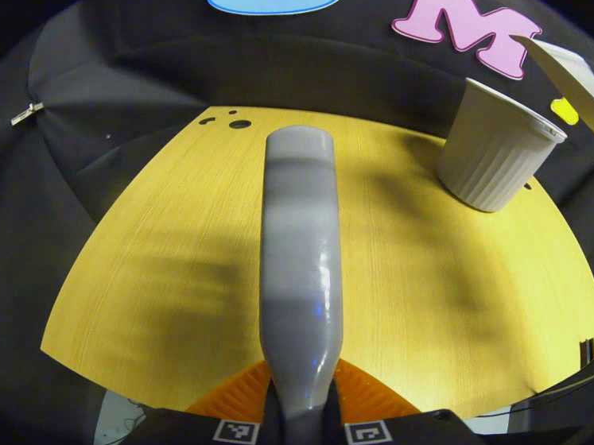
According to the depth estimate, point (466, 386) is 153 millimeters from the camera.
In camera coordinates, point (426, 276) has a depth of 242 millimeters.
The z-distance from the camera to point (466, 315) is 208 millimeters.
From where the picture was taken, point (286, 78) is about 436 millimeters away.
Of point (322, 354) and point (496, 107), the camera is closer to point (322, 354).
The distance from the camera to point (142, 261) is 237 millimeters.
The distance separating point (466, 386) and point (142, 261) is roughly 366 millimeters.
